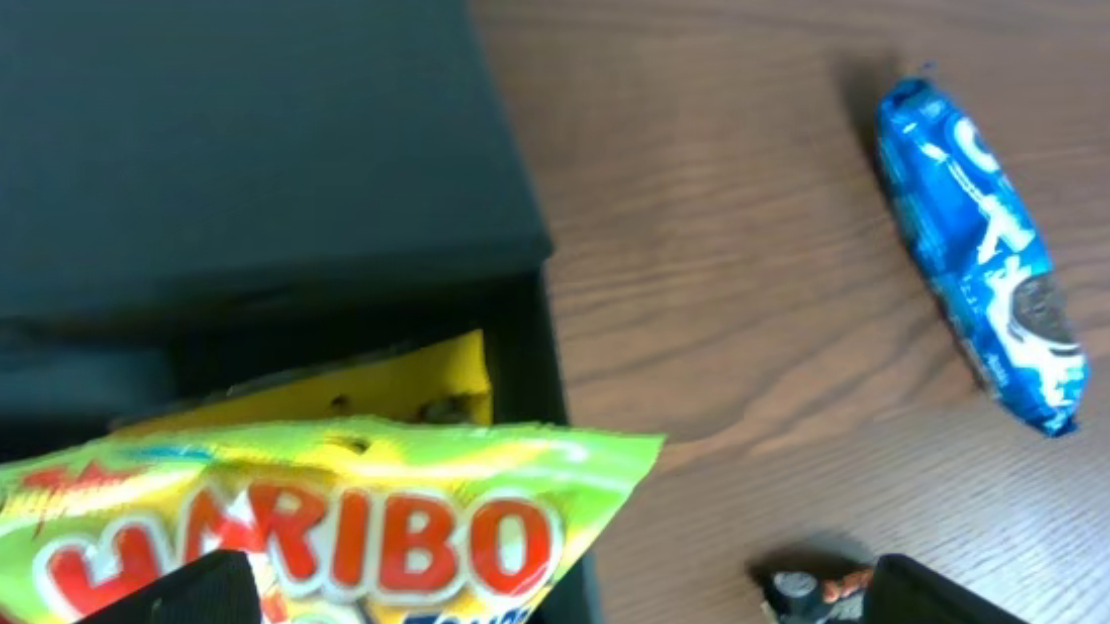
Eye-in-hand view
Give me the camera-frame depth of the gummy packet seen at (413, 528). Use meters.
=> approx. 0.143 meters
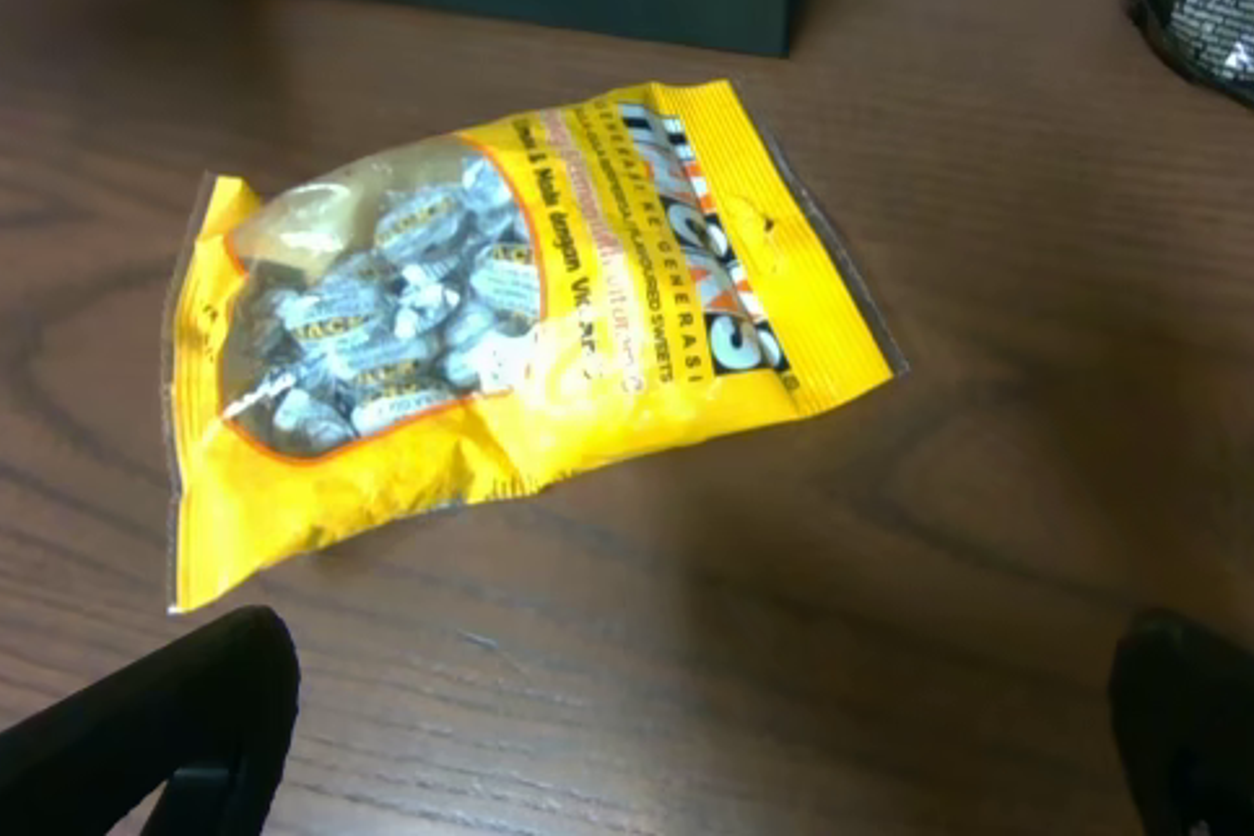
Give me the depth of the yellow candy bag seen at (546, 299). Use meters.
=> approx. 0.188 meters
